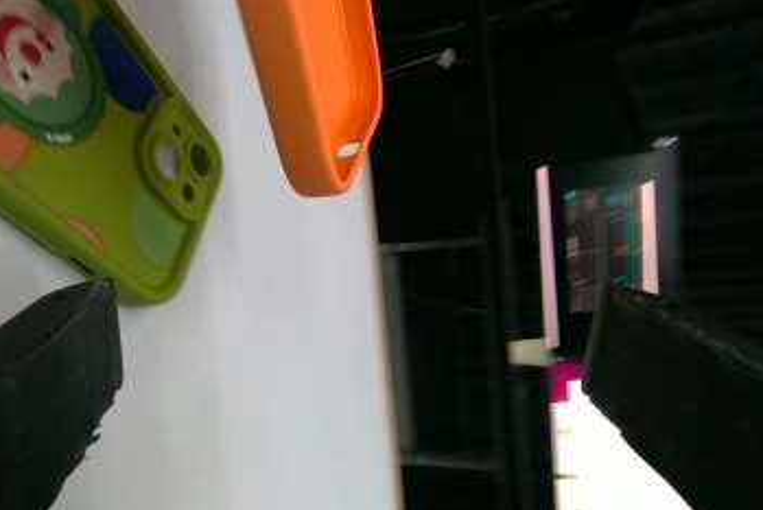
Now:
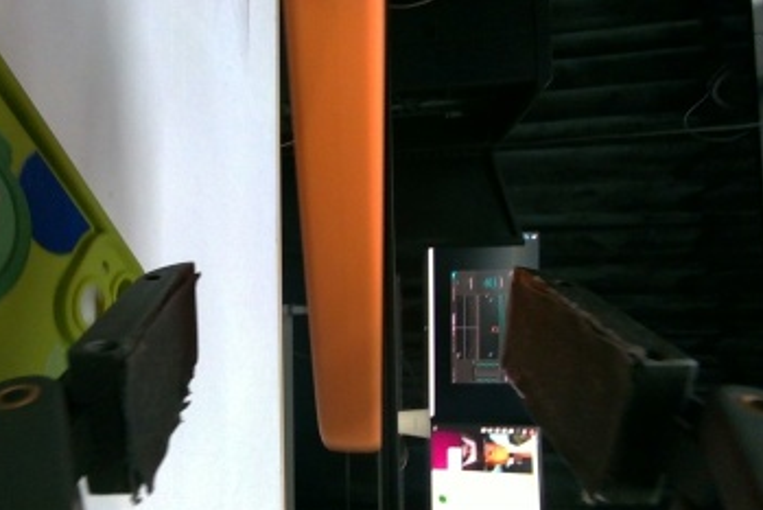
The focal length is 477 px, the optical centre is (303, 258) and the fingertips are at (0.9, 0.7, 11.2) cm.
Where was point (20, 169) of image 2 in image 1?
[89, 29]
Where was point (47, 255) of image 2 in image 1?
[121, 108]
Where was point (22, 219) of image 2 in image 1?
[96, 73]
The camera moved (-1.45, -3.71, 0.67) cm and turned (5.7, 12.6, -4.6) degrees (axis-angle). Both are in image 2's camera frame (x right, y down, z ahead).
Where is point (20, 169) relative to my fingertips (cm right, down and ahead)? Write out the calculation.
Match in image 1: (89, 29)
Lens distortion: small
Corrected for the turn = (89, 29) rotated by (-5.7, -12.6, 4.6) degrees = (-19, 38)
Shift in y = 38 - 169 = -131 px
Pixels from centre = 38 - 258 = -220 px
Depth = (focal length * move down - pixels from centre * move ahead) / shift = (477 * (-3.71) - (-220) * 0.67) / (-131) = (-1769.67 - (-147.4)) / (-131) = -1622.27 / (-131) = 12.4 cm
Right of the camera = (x - centre x) * depth / focal length = (20 - 303) * 12.4 / 477 = -7.4 cm
Down from the camera = (y - centre y) * depth / focal length = (169 - 258) * 12.4 / 477 = -2.3 cm
From the fingertips = (right, down, depth) - fingertips = (-7.4, -2.3, 12.4) - (0.9, 0.7, 11.2) = (-8.3, -3.0, 1.2) cm
Would the fingertips close on that exact spot? no
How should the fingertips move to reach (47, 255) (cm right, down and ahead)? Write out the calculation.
Match in image 1: (121, 108)
Lens distortion: small
Corrected for the turn = (121, 108) rotated by (-5.7, -12.6, 4.6) degrees = (8, 125)
Shift in y = 125 - 255 = -130 px
Pixels from centre = 125 - 258 = -133 px
Depth = (focal length * move down - pixels from centre * move ahead) / shift = (477 * (-3.71) - (-133) * 0.67) / (-130) = (-1769.67 - (-89.11)) / (-130) = -1680.56 / (-130) = 12.9 cm
Right of the camera = (x - centre x) * depth / focal length = (47 - 303) * 12.9 / 477 = -6.9 cm
Down from the camera = (y - centre y) * depth / focal length = (255 - 258) * 12.9 / 477 = -0.1 cm
From the fingertips = (right, down, depth) - fingertips = (-6.9, -0.1, 12.9) - (0.9, 0.7, 11.2) = (-7.8, -0.8, 1.7) cm
Would the fingertips close on that exact spot? no
